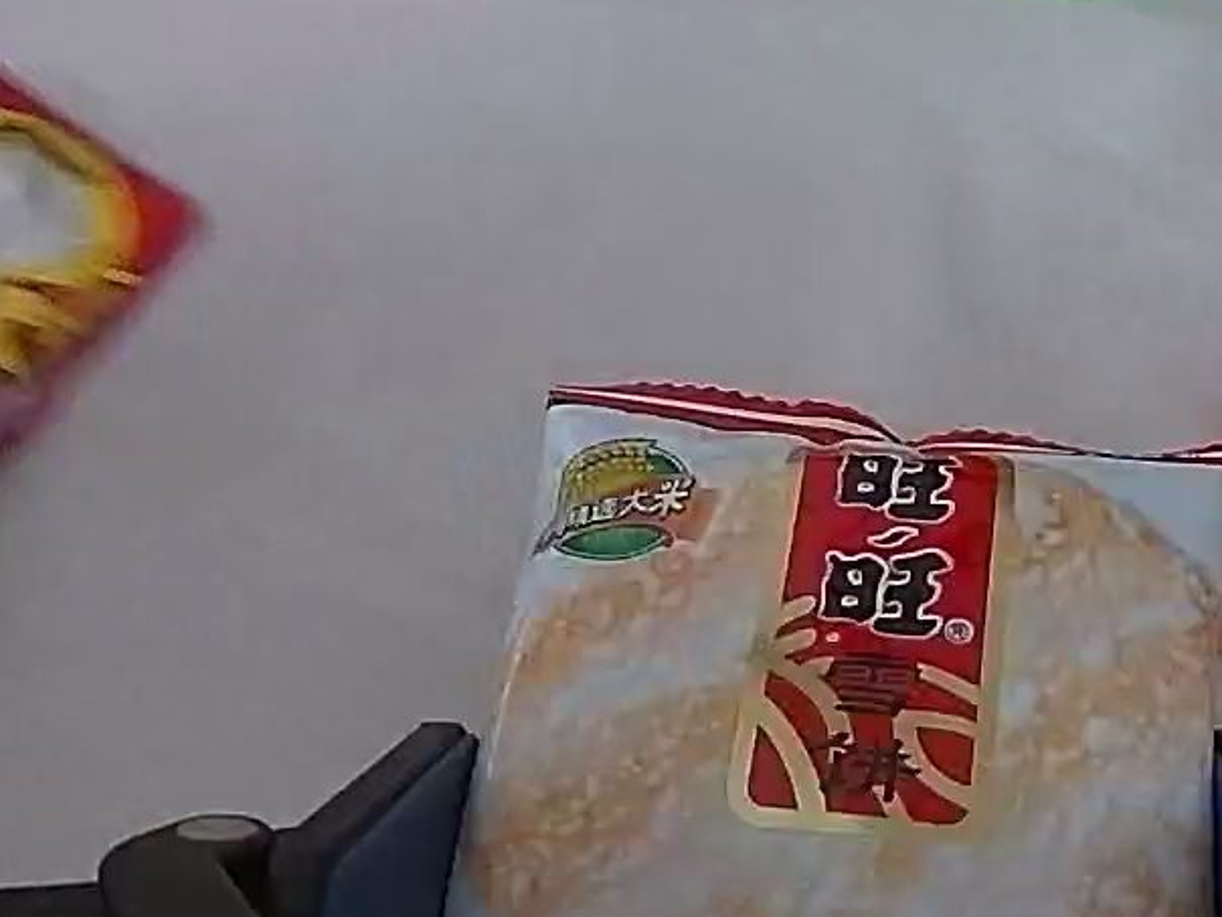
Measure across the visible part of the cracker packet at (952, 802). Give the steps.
Actual size ≈ 5.6 cm
Edge pixels: (481, 767), (1211, 822)
Size in the image = sqrt((1211 - 481)^2 + (822 - 767)^2) = 732 px
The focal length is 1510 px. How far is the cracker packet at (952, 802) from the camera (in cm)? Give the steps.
Depth = focal length * actual size / size in the image = 1510 * 5.6 / 732 = 11.6 cm
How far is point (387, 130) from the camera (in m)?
0.31
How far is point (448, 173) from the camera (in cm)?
30.2
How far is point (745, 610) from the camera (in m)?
0.12
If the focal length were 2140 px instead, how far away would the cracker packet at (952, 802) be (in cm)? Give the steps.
Depth = focal length * actual size / size in the image = 2140 * 5.6 / 732 = 16.4 cm
